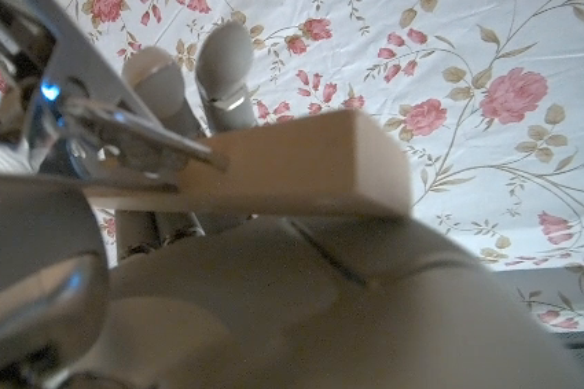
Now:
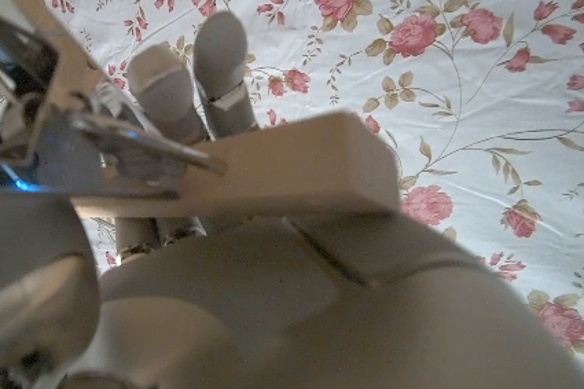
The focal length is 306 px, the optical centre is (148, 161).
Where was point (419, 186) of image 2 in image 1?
[498, 76]
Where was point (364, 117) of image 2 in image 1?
[405, 33]
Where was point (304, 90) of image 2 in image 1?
[327, 35]
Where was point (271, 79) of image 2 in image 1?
[287, 40]
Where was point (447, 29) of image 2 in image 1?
out of view
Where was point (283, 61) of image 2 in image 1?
[294, 16]
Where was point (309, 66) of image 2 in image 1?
[324, 9]
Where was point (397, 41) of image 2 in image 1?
out of view
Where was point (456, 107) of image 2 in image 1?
out of view
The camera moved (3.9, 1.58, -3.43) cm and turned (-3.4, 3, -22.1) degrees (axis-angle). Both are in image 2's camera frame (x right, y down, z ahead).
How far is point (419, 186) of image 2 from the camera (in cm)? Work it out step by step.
Same point in image 1: (498, 76)
Lens distortion: small, but non-square pixels can throw off triangulation
Depth ≈ 45.6 cm
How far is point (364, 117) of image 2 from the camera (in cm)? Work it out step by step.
Same point in image 1: (405, 33)
Lens distortion: small, but non-square pixels can throw off triangulation
Depth ≈ 46.3 cm
